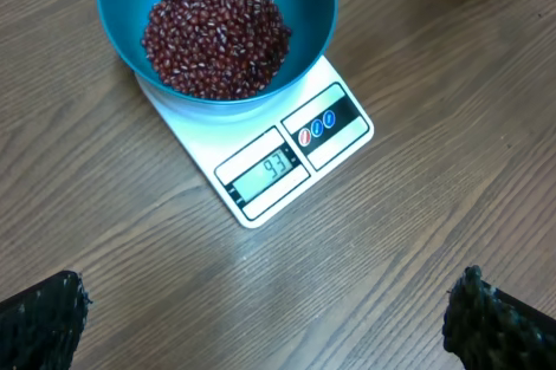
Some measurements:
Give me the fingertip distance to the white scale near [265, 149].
roughly 9.4 in
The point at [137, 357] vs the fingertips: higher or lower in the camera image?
lower
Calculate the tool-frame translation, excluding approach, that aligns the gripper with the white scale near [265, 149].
left by 0.3 in and down by 2.6 in
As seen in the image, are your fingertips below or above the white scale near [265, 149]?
below
